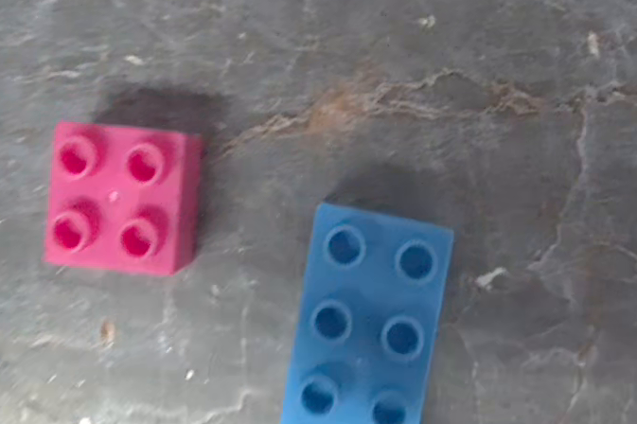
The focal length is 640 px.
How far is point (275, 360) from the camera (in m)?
0.167
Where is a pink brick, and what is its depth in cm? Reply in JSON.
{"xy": [120, 171], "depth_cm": 14.9}
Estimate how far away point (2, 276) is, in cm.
17.2
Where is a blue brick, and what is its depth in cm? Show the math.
Location: (373, 290)
Edges: (293, 349), (428, 373)
Size in pixels = √((428 − 293)² + (373 − 349)²) = 137 px
True size ≈ 3.1 cm
Distance = focal length × true size ÷ size in pixels = 640 × 3.1 ÷ 137 = 14.5 cm
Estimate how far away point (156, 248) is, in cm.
14.5
